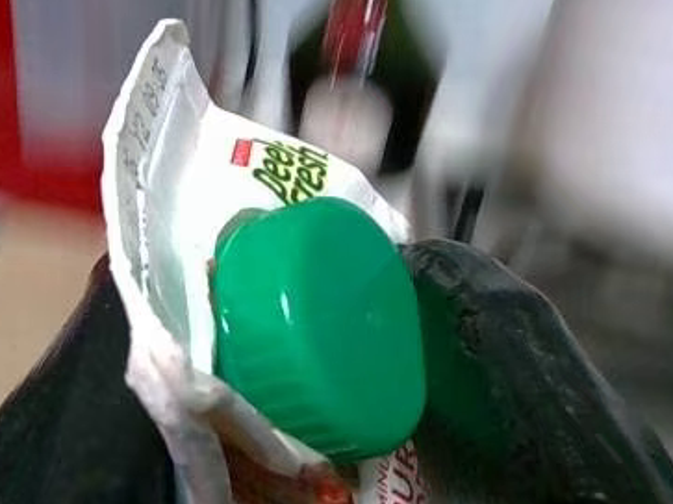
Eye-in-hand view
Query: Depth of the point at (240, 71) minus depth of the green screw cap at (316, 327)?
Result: 43.8 centimeters more distance.
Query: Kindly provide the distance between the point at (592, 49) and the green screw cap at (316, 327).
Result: 30.9 centimeters
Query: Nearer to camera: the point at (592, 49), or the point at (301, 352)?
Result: It's the point at (301, 352).
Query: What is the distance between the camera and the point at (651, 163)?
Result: Around 32.5 centimeters.
